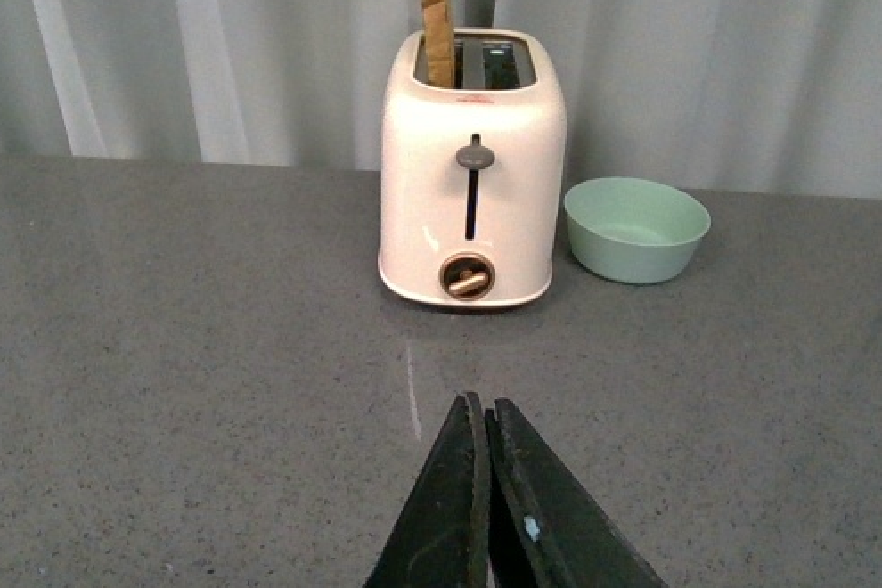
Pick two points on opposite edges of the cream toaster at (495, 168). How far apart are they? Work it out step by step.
True size ≈ 12.4 cm
Endpoints: (382, 165), (562, 170)
Size in pixels = √((562 - 382)² + (170 - 165)²) = 180 px
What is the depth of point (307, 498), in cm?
39.1
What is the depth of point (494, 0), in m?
0.67
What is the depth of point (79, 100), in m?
0.73
